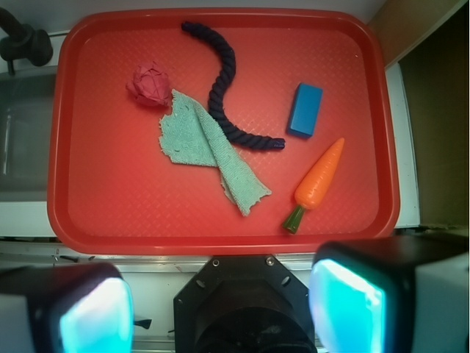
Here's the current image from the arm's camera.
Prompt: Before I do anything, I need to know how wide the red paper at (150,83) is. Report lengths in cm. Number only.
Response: 5.0

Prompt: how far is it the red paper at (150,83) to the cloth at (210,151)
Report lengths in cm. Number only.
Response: 9.9

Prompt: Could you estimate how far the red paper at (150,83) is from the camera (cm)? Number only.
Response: 26.1

